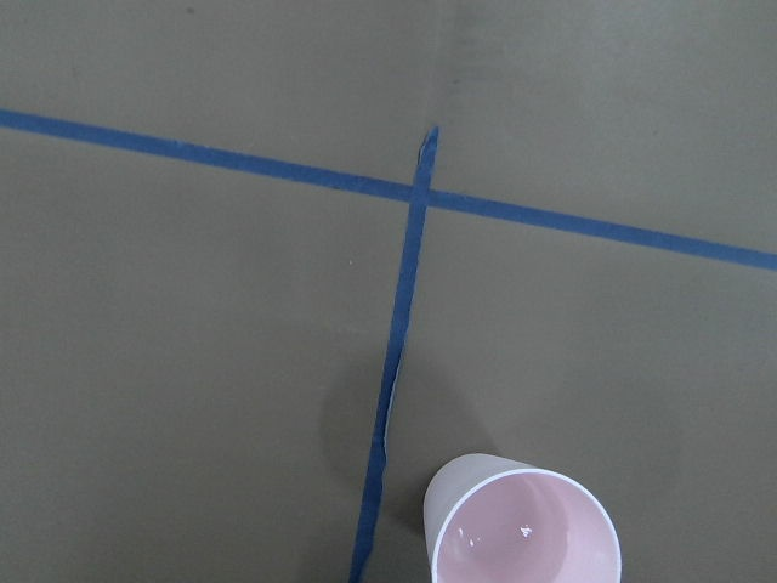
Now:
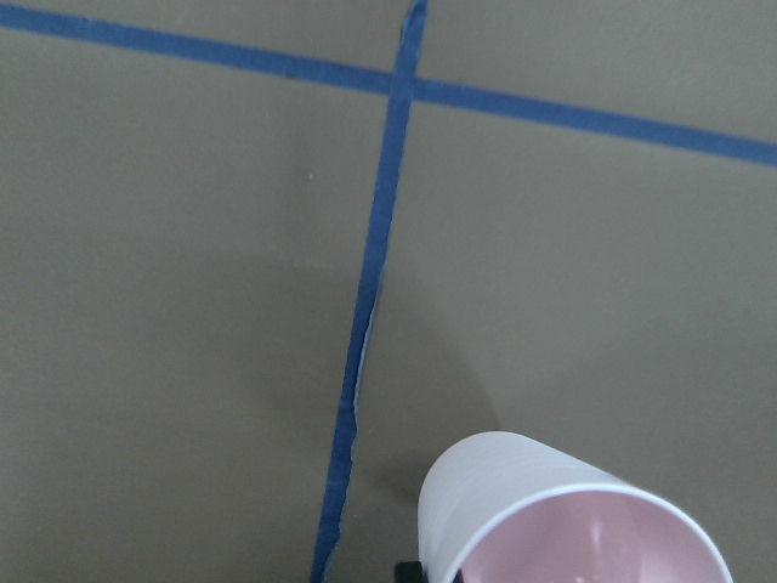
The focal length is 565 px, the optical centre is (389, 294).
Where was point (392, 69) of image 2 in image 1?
[412, 183]
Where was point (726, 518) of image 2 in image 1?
[670, 526]
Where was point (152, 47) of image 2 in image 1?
[229, 164]
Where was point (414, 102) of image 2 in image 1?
[429, 207]
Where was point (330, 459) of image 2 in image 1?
[365, 484]
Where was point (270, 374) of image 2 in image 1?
[318, 417]
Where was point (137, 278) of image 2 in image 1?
[215, 342]
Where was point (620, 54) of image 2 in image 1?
[581, 172]
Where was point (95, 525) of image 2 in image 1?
[177, 541]
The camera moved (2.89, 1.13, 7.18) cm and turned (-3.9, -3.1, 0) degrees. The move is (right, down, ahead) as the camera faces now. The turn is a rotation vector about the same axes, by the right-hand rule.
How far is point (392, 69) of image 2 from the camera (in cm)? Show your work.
Same point in image 1: (412, 183)
Lens distortion: small
Without the rotation = (412, 183) rotated by (3.9, 3.1, 0) degrees = (443, 142)
Shift in y = 142 - 69 = 73 px
Pixels from centre = 142 - 294 = -152 px
Depth = (focal length * move down - pixels from centre * move ahead) / shift = (565 * 1.13 - (-152) * 7.18) / 73 = (638.45 - (-1091.36)) / 73 = 1729.81 / 73 = 23.7 cm
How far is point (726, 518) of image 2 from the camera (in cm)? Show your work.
Same point in image 1: (670, 526)
Lens distortion: small
Without the rotation = (670, 526) rotated by (3.9, 3.1, 0) degrees = (701, 488)
Shift in y = 488 - 518 = -30 px
Pixels from centre = 488 - 294 = 194 px
Depth = (focal length * move down - pixels from centre * move ahead) / shift = (565 * 1.13 - 194 * 7.18) / (-30) = (638.45 - 1392.92) / (-30) = -754.47 / (-30) = 25.1 cm
